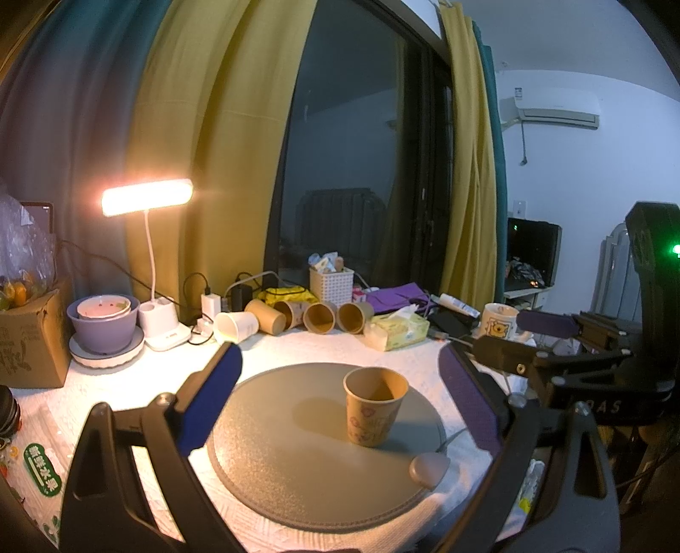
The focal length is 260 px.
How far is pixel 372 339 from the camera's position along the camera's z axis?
55.5 centimetres

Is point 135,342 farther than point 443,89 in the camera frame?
No

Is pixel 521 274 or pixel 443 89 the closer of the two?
pixel 443 89

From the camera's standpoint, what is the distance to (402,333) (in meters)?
0.53

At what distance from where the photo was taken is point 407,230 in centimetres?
135.0

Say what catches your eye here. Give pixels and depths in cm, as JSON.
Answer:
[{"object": "tan paper cup", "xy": [374, 406], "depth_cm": 24.1}, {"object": "round grey mat", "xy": [298, 468], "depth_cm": 22.7}]

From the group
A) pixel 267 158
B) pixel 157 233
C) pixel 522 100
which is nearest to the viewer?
pixel 157 233

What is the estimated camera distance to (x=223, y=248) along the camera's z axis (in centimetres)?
56.2

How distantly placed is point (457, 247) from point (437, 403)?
3.330 ft

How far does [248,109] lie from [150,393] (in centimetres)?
59.0

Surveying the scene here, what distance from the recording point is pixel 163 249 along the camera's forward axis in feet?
1.48

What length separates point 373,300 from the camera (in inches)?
29.29

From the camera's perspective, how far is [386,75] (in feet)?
3.49

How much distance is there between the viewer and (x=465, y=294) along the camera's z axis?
48.08 inches

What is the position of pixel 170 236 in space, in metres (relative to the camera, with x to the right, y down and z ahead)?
(-0.344, -0.081, 0.451)

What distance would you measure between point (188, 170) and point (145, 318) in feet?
1.03

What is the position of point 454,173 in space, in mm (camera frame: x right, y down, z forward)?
(587, -510, 1140)

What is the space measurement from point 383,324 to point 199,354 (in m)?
0.38
